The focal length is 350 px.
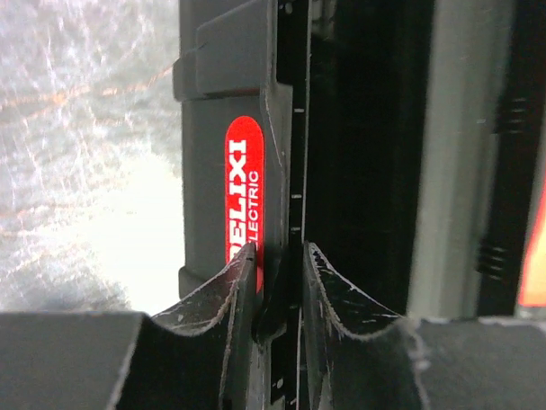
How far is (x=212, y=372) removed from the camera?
6.4cm

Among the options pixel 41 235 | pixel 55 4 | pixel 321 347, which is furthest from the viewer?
pixel 41 235

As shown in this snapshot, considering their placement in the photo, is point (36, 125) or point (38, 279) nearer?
point (36, 125)

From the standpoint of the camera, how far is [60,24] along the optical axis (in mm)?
308

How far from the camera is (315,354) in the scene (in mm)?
101

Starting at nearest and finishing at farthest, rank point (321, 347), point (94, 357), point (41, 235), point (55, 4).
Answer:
1. point (94, 357)
2. point (321, 347)
3. point (55, 4)
4. point (41, 235)

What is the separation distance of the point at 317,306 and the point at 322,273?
0.51 inches

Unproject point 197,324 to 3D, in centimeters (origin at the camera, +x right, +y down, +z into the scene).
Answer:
(-1.5, 2.4, 7.0)

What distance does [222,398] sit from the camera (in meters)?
0.075

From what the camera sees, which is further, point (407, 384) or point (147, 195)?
point (147, 195)

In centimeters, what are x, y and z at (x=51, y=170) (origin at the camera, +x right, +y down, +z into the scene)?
(-20.2, -3.2, 32.6)

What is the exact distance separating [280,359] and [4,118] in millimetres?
322

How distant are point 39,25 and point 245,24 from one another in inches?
10.82

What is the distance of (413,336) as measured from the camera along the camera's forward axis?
0.035 m

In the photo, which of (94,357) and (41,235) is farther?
(41,235)

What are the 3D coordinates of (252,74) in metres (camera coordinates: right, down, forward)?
(-0.007, -0.047, 0.127)

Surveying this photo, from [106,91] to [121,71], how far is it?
0.075ft

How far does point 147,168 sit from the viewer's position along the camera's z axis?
341 mm

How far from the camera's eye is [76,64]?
0.315 metres

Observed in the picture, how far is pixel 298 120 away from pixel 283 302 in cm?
7.1

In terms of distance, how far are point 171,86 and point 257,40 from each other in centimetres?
23.4

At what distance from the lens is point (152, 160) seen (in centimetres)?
34.1

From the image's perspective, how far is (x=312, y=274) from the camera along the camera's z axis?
10.9 centimetres
